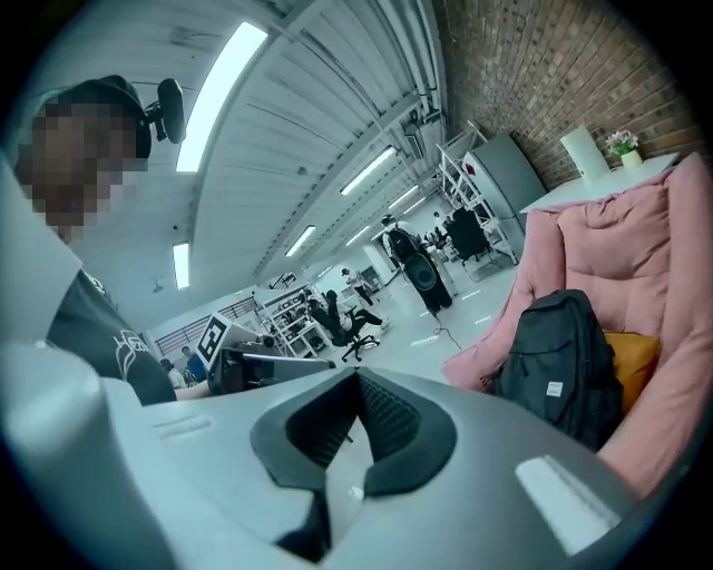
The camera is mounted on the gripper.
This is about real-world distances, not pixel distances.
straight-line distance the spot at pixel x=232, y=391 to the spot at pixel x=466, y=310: 228 centimetres
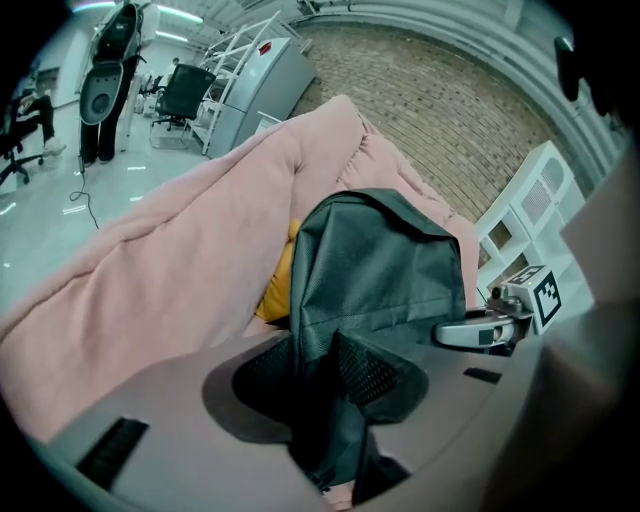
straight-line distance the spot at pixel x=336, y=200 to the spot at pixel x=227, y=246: 11 centimetres
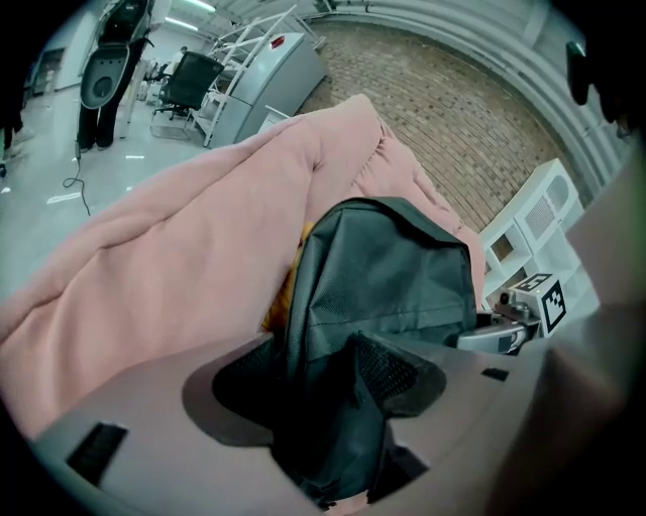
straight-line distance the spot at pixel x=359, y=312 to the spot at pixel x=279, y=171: 16 centimetres
